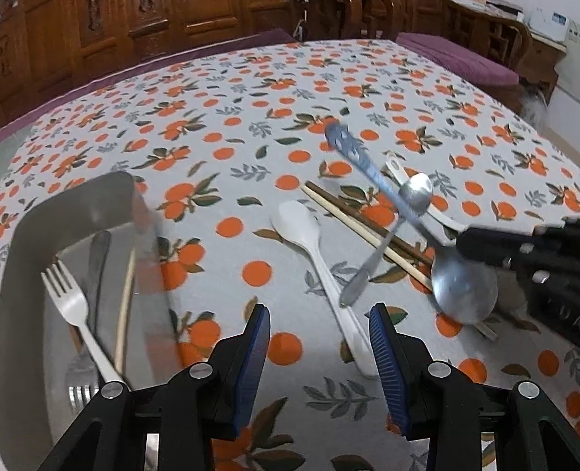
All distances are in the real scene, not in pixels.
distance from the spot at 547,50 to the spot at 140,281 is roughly 182 cm
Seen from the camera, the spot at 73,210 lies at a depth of 21 cm.
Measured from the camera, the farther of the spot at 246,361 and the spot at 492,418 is the spot at 246,361.
